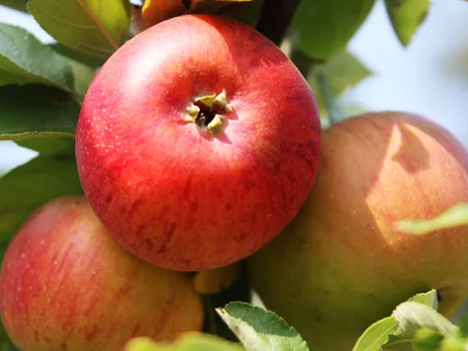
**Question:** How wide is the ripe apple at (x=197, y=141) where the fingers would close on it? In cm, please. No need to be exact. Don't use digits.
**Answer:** eight centimetres

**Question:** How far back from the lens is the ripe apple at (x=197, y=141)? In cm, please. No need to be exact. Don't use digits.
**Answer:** thirty-three centimetres

